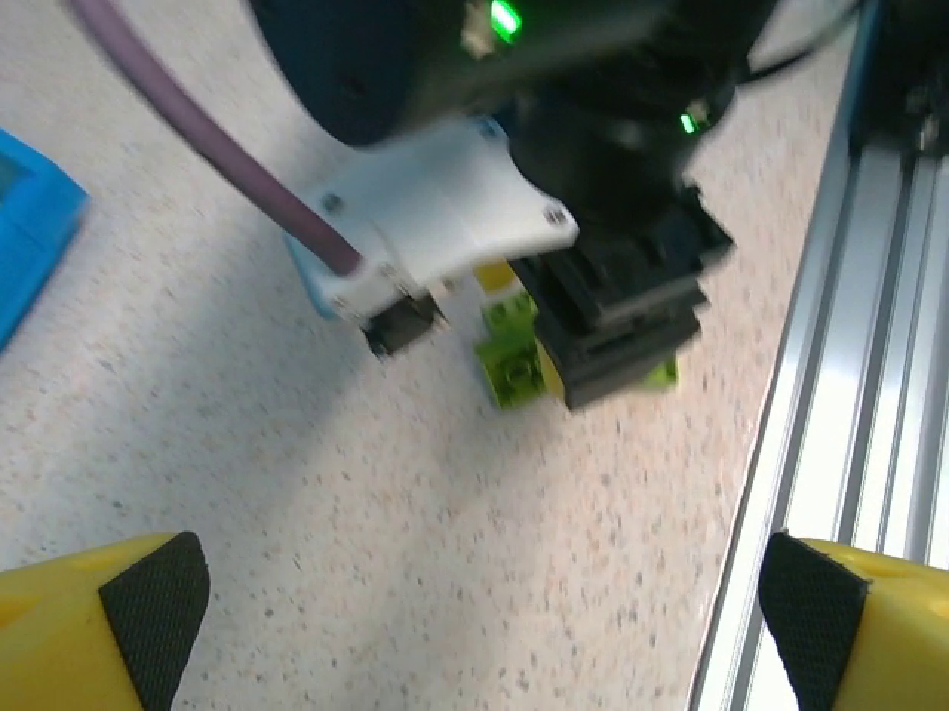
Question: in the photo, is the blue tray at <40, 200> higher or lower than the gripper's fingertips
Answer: In the photo, the blue tray at <40, 200> appears higher than the gripper's fingertips.

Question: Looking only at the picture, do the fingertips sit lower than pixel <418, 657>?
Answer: Nope.

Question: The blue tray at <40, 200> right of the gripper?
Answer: nope

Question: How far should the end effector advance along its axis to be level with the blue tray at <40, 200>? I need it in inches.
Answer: Around 10.3 inches forward.

